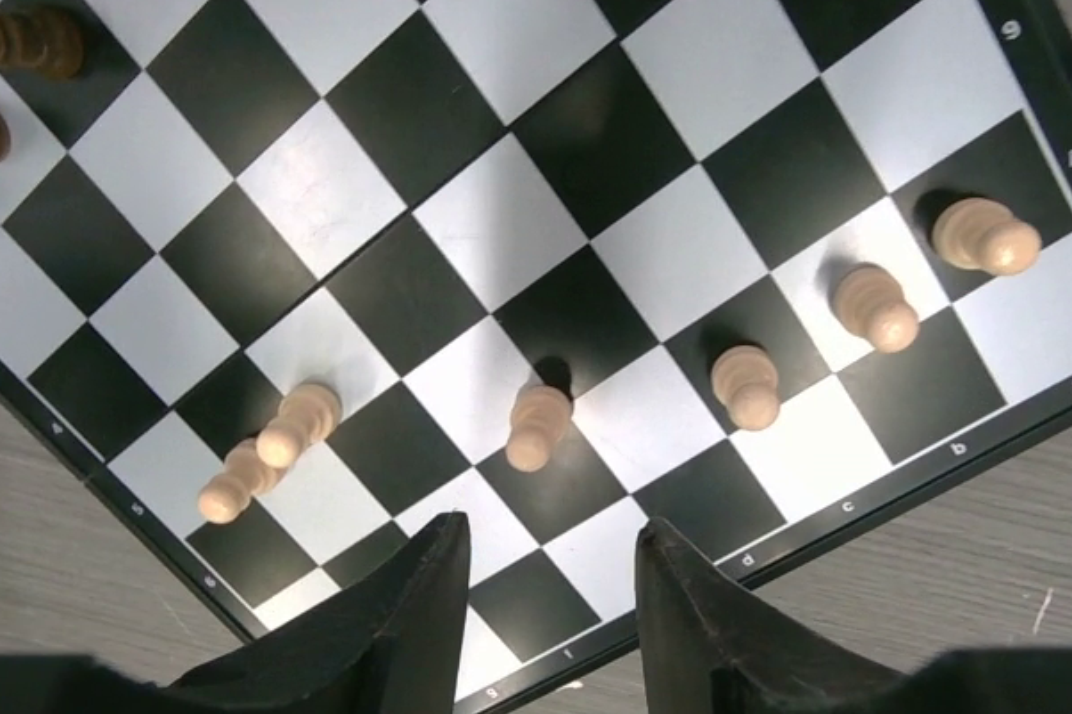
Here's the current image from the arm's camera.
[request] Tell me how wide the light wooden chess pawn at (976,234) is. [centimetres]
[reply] 1.5
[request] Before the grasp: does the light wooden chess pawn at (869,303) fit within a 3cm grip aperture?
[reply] Yes.
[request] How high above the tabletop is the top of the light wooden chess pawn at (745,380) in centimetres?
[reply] 4.4
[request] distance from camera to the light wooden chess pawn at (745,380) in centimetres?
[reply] 18.2
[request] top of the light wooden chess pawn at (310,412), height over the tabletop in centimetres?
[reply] 4.4
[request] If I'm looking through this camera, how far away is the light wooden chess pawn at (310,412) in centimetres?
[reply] 20.5
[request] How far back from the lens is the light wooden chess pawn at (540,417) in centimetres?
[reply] 19.4
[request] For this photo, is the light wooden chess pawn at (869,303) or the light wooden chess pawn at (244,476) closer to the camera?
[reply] light wooden chess pawn at (869,303)
